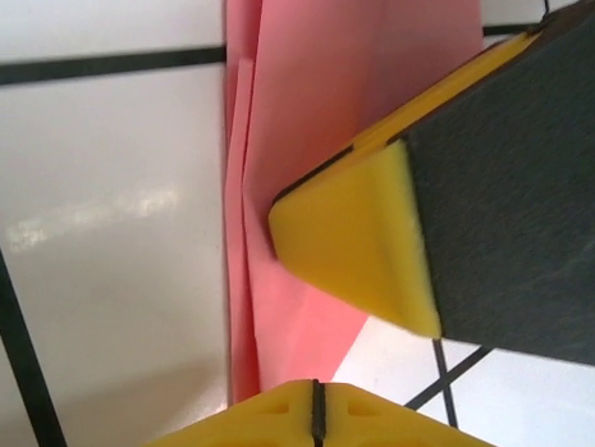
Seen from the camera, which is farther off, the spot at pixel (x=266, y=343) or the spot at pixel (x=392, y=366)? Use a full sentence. Of the spot at pixel (x=266, y=343) and the spot at pixel (x=392, y=366), the one farther from the camera is the spot at pixel (x=392, y=366).
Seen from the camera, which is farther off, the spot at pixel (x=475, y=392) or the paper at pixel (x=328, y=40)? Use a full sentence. Of the spot at pixel (x=475, y=392) and the paper at pixel (x=328, y=40), the one farther from the camera is the spot at pixel (x=475, y=392).
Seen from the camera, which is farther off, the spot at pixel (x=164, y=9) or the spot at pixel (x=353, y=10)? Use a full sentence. Of the spot at pixel (x=164, y=9) and the spot at pixel (x=353, y=10), the one farther from the camera is the spot at pixel (x=353, y=10).
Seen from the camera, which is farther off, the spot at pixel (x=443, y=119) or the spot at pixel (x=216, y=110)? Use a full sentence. Of the spot at pixel (x=443, y=119) and the spot at pixel (x=216, y=110), the one farther from the camera is the spot at pixel (x=216, y=110).
